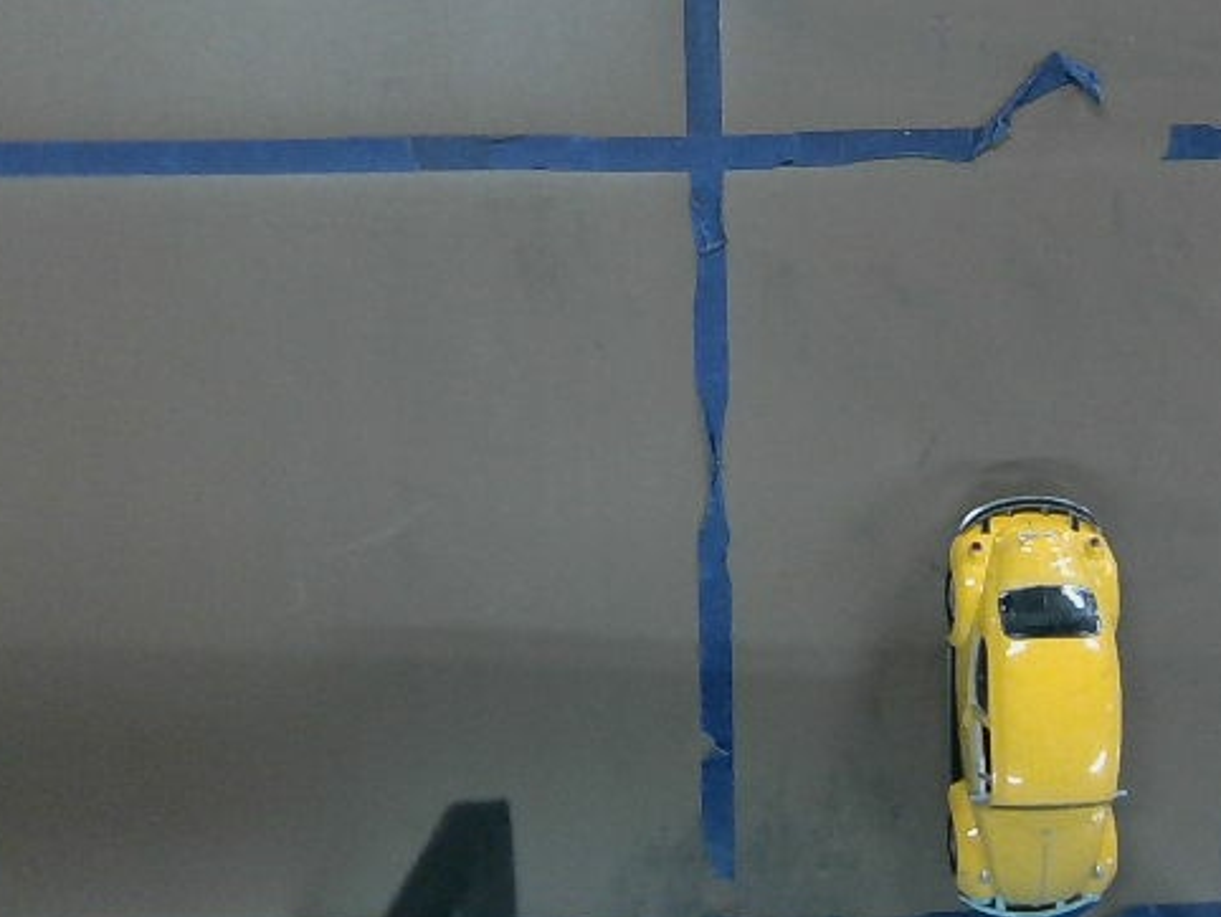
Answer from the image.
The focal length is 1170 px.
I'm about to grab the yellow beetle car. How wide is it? Approximately 48 millimeters.
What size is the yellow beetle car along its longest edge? Approximately 121 millimeters.
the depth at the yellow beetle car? Approximately 322 millimeters.
